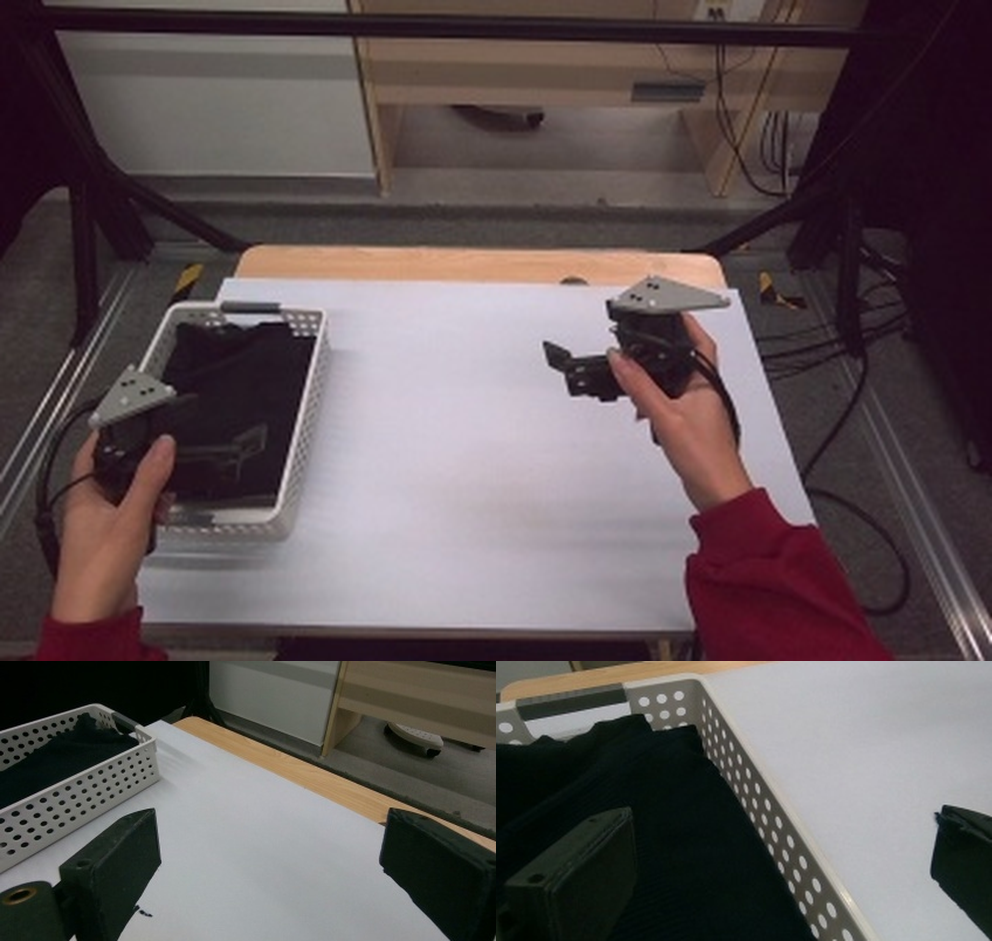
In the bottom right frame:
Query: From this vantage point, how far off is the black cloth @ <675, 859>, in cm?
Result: 22.1 cm
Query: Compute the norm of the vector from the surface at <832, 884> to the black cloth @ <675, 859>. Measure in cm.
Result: 10.6 cm
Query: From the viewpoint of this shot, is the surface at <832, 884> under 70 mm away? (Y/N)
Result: N
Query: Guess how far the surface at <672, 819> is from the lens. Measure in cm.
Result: 24.4 cm
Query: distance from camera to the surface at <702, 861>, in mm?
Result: 219 mm
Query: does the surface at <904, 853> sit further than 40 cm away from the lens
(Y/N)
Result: N
